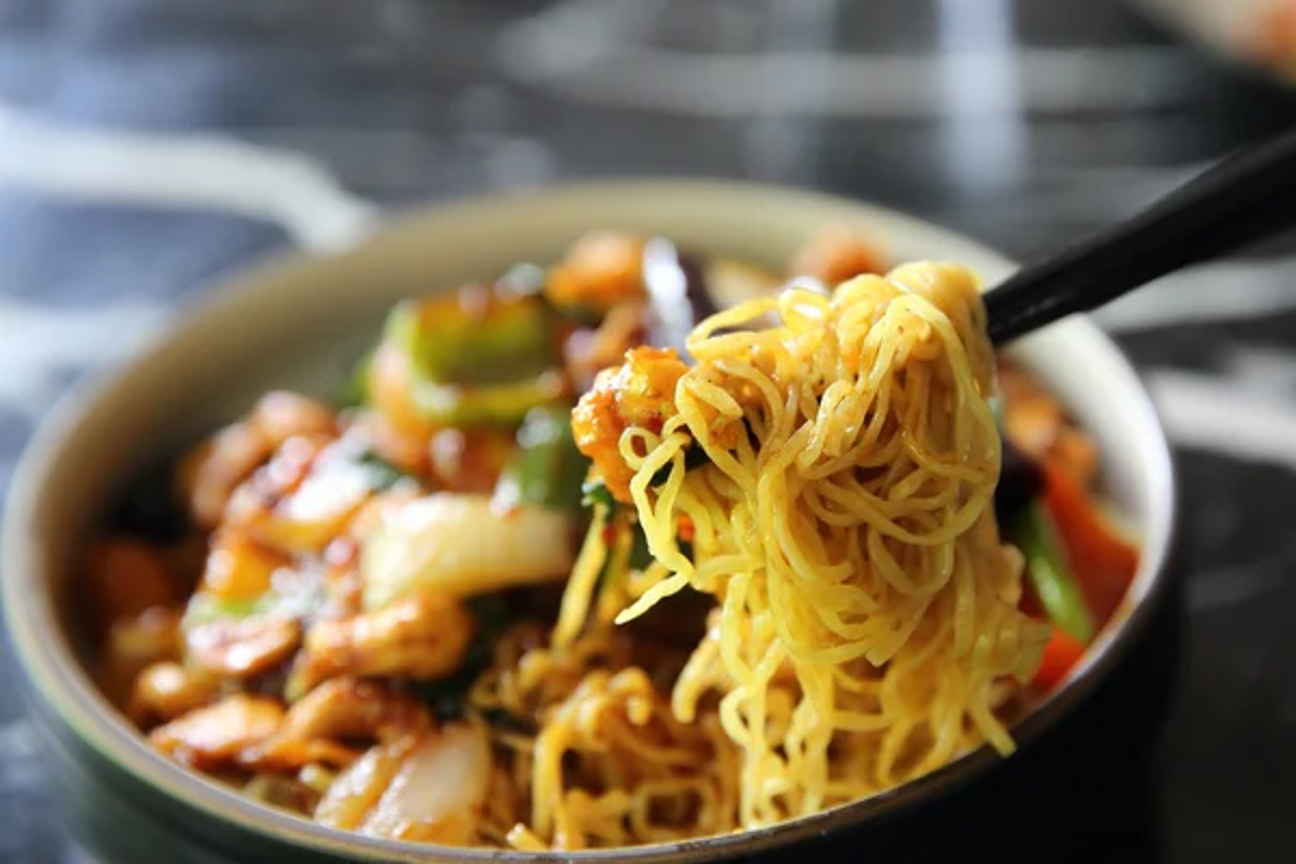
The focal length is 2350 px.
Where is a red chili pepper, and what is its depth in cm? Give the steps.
Pixel: (1089, 543)
Edge pixels: (1050, 463), (1115, 610)
Size in the image = √((1115 - 1050)² + (610 - 463)²) = 161 px
Physical size ≈ 2.4 cm
Depth = focal length · physical size / size in the image = 2350 · 2.4 / 161 = 35.0 cm
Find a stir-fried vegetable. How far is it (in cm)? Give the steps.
Pixel: (463, 547)
Edge pixels: (361, 558), (571, 538)
Size in the image = √((571 - 361)² + (558 - 538)²) = 211 px
Physical size ≈ 2.9 cm
Depth = focal length · physical size / size in the image = 2350 · 2.9 / 211 = 32.3 cm
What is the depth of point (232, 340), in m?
0.394
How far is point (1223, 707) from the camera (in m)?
0.369
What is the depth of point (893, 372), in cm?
27.7
